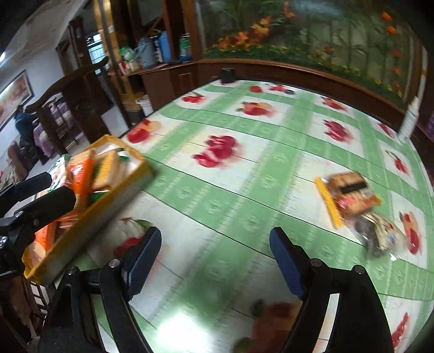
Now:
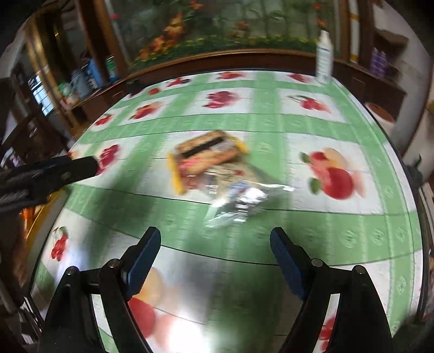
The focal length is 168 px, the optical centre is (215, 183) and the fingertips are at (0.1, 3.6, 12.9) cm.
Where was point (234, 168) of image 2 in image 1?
[387, 221]
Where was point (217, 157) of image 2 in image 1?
[366, 202]
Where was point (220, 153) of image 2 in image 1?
[367, 199]
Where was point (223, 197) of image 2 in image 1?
[383, 243]
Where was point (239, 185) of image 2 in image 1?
[392, 237]
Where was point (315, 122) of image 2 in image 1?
[403, 185]
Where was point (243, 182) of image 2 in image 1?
[393, 235]
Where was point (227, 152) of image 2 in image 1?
[370, 199]
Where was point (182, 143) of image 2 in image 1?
[335, 175]
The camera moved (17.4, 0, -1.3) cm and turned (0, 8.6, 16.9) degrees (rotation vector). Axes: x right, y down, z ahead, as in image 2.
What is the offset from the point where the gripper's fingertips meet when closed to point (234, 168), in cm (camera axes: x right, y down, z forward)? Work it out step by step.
In image 1: (387, 221)
Lens distortion: too large to triangulate
Estimated depth ≈ 15.6 cm
Right of the camera = (x - centre x) · depth / focal length = (234 - 215) · 15.6 / 168 = 1.8 cm
Down from the camera = (y - centre y) · depth / focal length = (168 - 183) · 15.6 / 168 = -1.4 cm
Offset = (right, down, depth) - fingertips = (1.8, -1.4, 15.6) - (0.1, 3.6, 12.9) = (1.7, -5.0, 2.7) cm
Would closing now pinch that exact spot? no
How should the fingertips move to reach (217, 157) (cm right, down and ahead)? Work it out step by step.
In image 1: (366, 202)
Lens distortion: too large to triangulate
Estimated depth ≈ 19.5 cm
Right of the camera = (x - centre x) · depth / focal length = (217 - 215) · 19.5 / 168 = 0.2 cm
Down from the camera = (y - centre y) · depth / focal length = (157 - 183) · 19.5 / 168 = -3.0 cm
Offset = (right, down, depth) - fingertips = (0.2, -3.0, 19.5) - (0.1, 3.6, 12.9) = (0.1, -6.6, 6.6) cm
Would closing now pinch that exact spot? no
